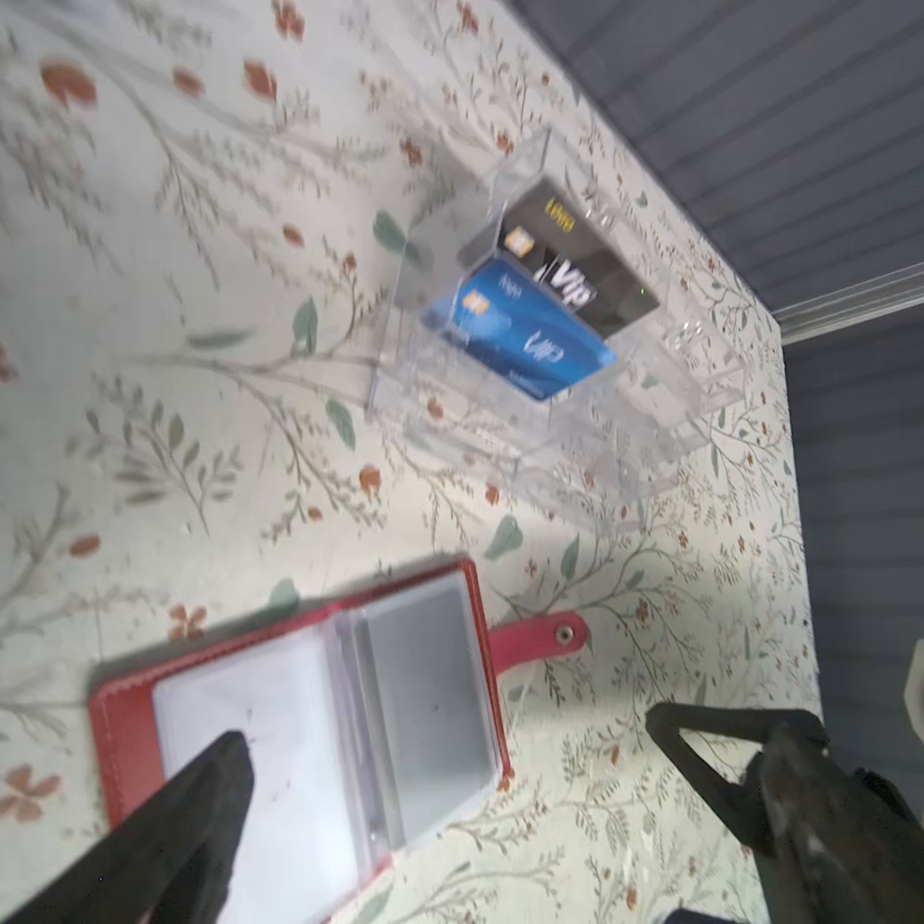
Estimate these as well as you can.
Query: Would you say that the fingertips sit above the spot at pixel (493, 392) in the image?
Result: nope
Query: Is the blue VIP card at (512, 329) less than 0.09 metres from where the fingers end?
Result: nope
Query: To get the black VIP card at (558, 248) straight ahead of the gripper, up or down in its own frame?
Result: up
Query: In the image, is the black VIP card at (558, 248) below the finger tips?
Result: nope
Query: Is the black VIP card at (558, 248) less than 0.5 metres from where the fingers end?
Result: yep
